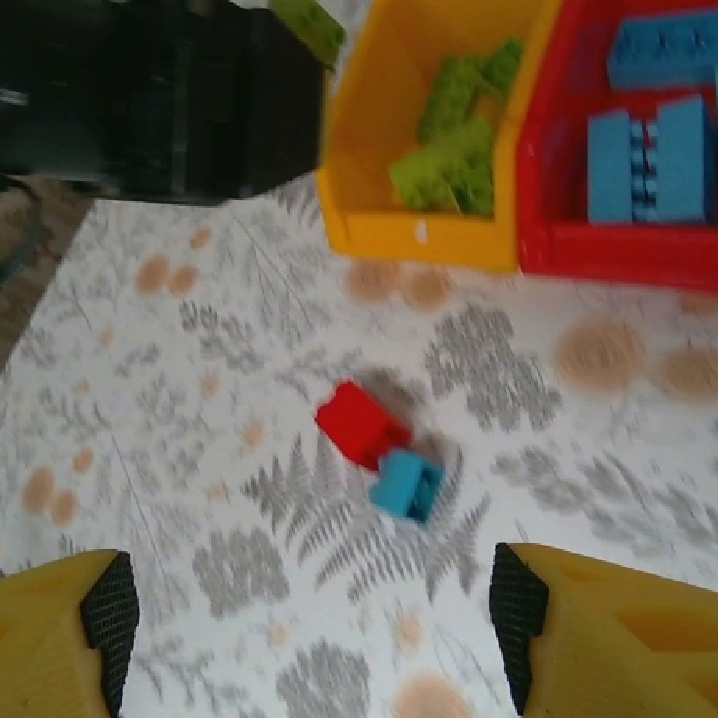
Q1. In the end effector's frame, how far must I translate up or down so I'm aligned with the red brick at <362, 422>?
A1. down 10.5 centimetres

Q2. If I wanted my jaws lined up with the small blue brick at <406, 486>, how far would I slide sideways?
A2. right 5.0 centimetres

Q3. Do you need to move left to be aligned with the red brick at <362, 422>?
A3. no

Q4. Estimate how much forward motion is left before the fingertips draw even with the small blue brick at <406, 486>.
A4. 17.3 centimetres

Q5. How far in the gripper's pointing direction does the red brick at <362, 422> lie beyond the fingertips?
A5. 20.8 centimetres

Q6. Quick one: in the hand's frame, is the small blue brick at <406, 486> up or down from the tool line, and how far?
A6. down 11.9 centimetres

